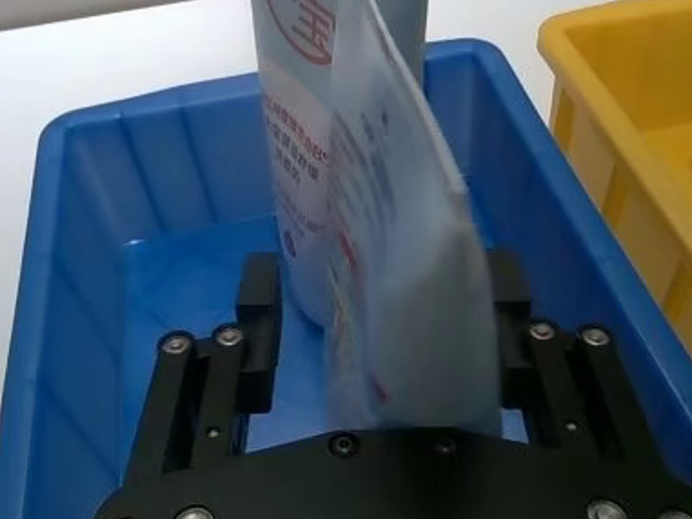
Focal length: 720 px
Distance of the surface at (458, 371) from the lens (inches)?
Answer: 4.8in.
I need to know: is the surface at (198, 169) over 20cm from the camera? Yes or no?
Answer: Yes.
